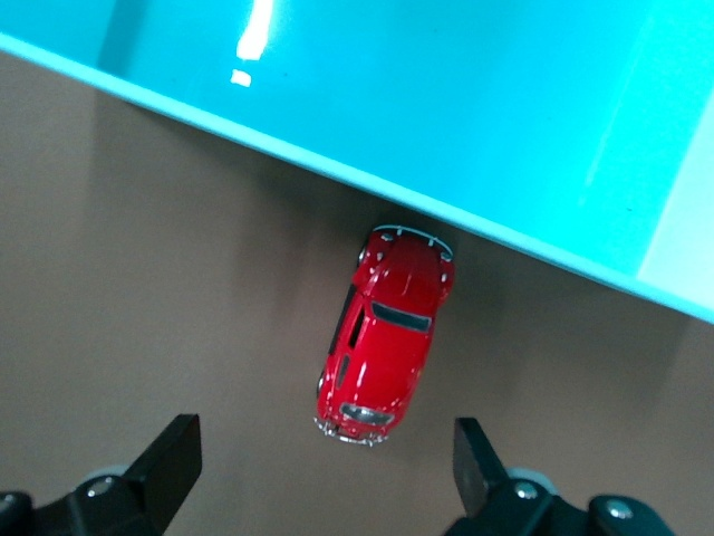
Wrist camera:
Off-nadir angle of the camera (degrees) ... 10
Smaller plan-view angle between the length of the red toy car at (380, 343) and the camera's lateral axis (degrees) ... 67
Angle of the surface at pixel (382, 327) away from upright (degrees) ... 84
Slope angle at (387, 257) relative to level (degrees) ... 33
